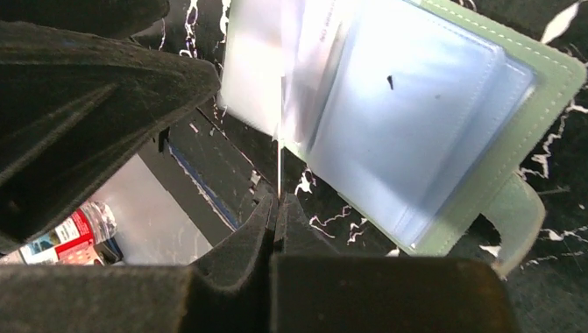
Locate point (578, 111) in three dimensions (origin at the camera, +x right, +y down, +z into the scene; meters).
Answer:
(0.088, -0.017, 0.115)

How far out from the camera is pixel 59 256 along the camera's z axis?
540mm

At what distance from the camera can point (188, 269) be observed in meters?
0.035

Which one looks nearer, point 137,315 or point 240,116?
point 137,315

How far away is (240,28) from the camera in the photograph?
0.670 ft

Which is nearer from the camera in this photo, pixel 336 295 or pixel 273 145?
pixel 336 295

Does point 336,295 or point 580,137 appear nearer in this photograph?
point 336,295

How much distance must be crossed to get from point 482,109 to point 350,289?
117mm

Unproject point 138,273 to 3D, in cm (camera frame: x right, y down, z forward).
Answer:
(-1.3, 0.9, 3.3)

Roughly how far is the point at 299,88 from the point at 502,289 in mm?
166

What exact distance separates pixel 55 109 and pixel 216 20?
0.150 metres

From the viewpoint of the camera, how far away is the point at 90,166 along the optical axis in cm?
12.1

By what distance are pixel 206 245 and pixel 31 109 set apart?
0.274 meters

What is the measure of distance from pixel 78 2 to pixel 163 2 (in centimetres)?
3.2

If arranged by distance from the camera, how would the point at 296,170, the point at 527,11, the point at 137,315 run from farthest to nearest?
the point at 296,170 > the point at 527,11 > the point at 137,315

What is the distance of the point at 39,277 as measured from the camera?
0.107 ft

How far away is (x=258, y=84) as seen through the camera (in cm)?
21.0

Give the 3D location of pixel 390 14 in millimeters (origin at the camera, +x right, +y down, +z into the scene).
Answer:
(36, -57, 140)

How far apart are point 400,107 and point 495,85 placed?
0.037m

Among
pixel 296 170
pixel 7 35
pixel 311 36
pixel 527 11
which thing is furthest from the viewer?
pixel 296 170

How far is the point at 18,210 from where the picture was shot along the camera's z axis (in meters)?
0.113

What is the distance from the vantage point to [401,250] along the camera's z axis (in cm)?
18.7

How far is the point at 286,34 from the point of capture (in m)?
0.184
